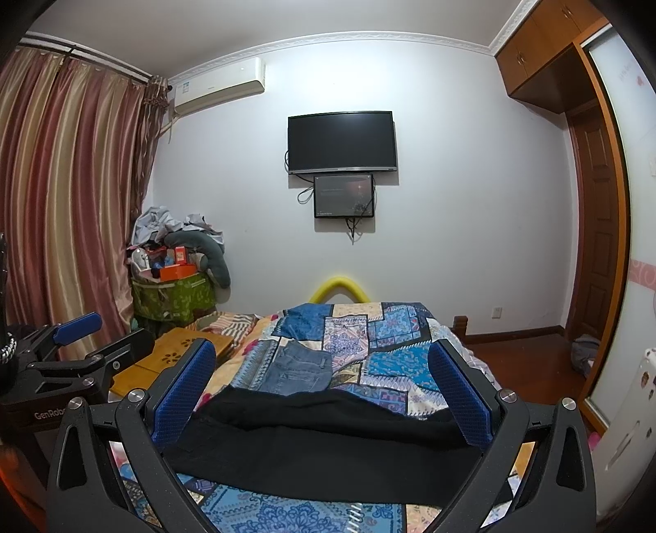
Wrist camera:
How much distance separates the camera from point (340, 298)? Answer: Approximately 1.819 metres.
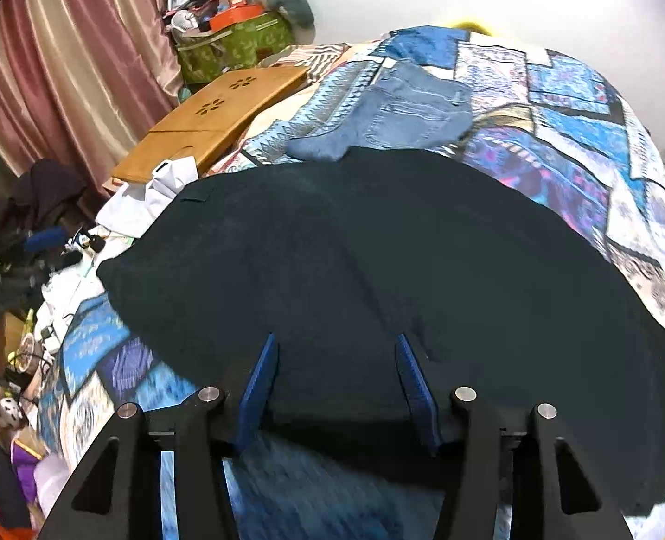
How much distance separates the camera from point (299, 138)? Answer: Approximately 0.403 metres.
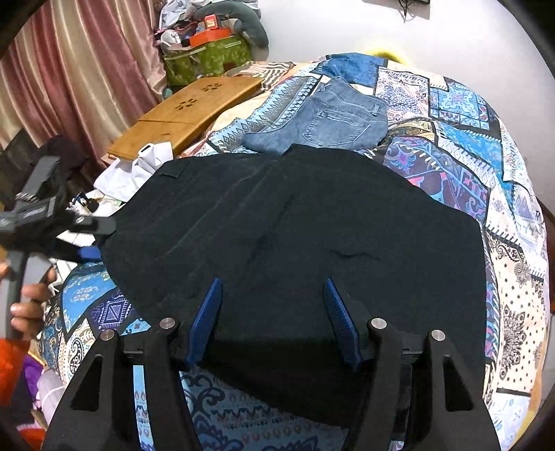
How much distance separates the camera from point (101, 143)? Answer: Approximately 1.005 metres.
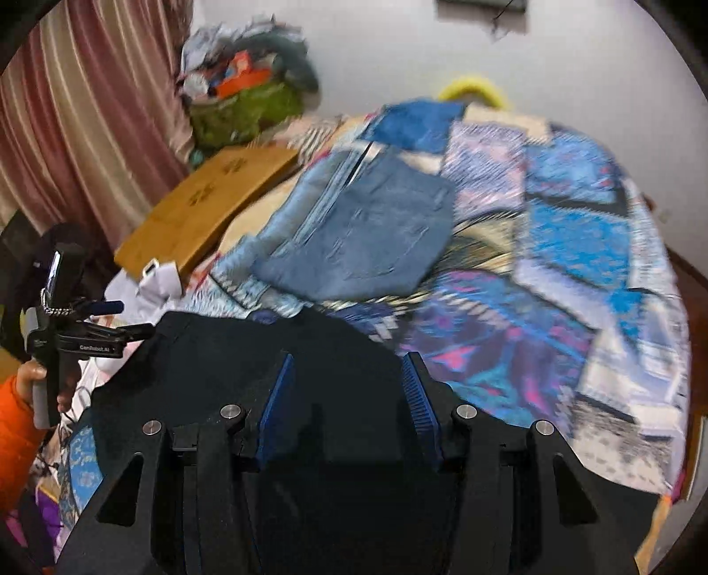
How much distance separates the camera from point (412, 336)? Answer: Approximately 0.224 metres.
